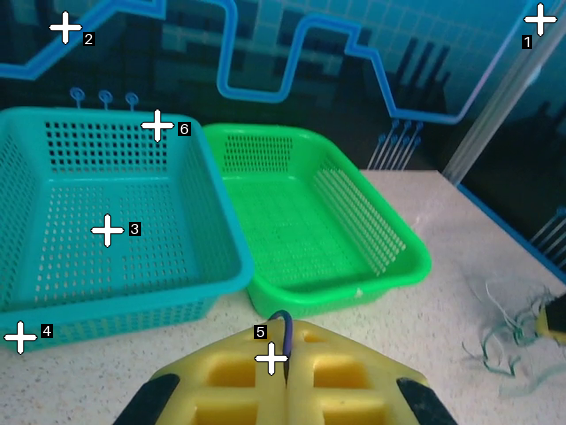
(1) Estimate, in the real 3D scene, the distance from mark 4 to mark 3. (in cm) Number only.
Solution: 19.3
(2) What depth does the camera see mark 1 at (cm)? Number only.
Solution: 71.0
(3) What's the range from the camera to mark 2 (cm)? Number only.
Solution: 44.1
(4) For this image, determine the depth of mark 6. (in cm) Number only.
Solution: 54.0
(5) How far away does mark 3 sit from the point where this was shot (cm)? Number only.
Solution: 47.0
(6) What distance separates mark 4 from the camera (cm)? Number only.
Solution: 29.6
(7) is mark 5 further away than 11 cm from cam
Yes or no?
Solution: no
